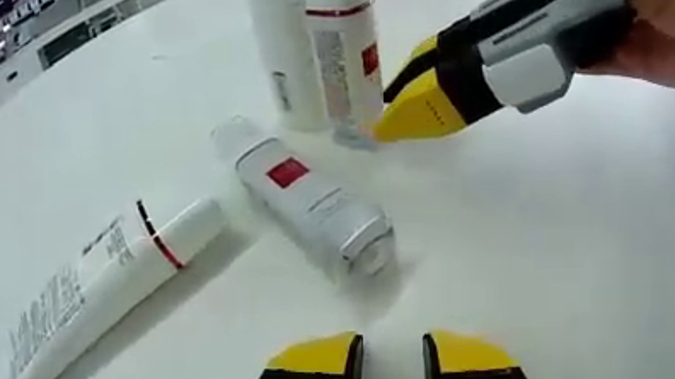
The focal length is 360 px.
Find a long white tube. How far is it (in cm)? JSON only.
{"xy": [106, 284], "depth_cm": 11.6}
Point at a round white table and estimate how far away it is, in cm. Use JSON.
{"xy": [575, 234], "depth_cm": 15.1}
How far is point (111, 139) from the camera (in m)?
0.253
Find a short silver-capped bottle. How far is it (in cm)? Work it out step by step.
Pixel: (302, 195)
Endpoints: (278, 222), (327, 174)
Size in the image = √((327 − 278)² + (222 − 174)²) = 69 px
True size ≈ 2.9 cm
Depth = focal length × true size / size in the image = 360 × 2.9 / 69 = 15.1 cm
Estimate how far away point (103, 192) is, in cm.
20.0
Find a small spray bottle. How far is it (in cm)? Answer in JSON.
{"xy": [340, 33], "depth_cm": 16.2}
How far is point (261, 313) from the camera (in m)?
0.134
